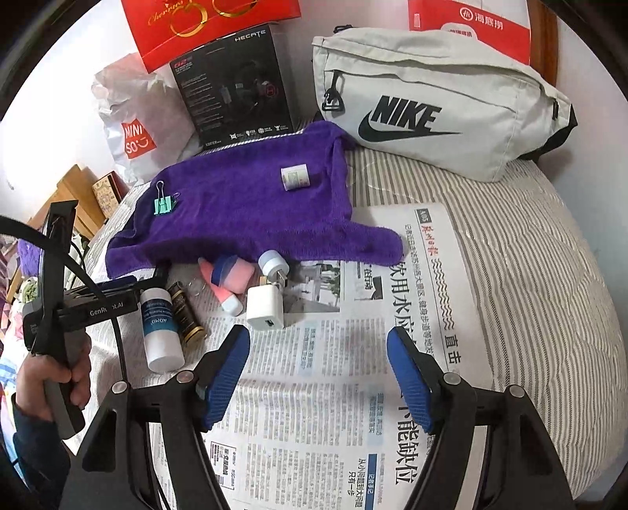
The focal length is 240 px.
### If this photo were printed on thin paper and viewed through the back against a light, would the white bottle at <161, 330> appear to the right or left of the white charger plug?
Right.

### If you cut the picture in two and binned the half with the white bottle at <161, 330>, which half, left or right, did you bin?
Left.

